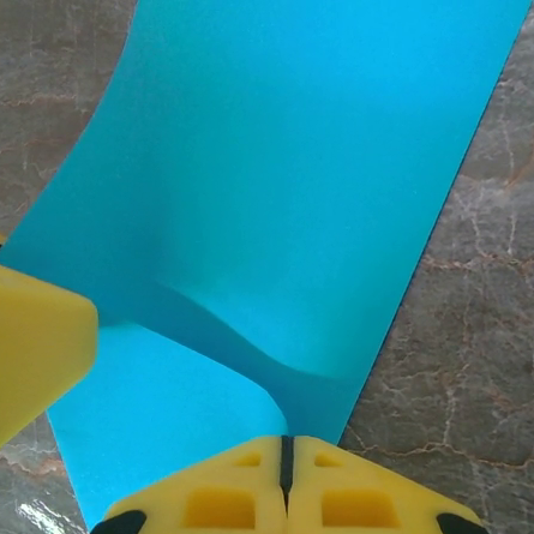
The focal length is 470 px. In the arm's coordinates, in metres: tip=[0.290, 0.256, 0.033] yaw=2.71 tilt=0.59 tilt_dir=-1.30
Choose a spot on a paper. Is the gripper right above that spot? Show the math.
Paper: at (298, 179)
Where the gripper would land: (319, 437)
Offset right in the image ≈ -0.005 m
Offset up in the image ≈ 0.058 m
Image right, in the arm's axes = (cos(yaw), sin(yaw)) = (cos(2.71), sin(2.71)) = (-0.908, 0.418)
Image up, in the arm's axes = (-sin(yaw), cos(yaw)) = (-0.418, -0.908)
Move = offset right × image right + offset up × image up = -0.005 × (-0.908, 0.418) + 0.058 × (-0.418, -0.908) = (-0.020, -0.055) m
Goal = tip + move = (0.290, 0.256) + (-0.020, -0.055) = (0.270, 0.201) m
Distance to move = √((-0.020)² + (-0.055)²) = 0.059 m
Lined up (within 0.02 m)? 0.059 ≥ 0.02, so no
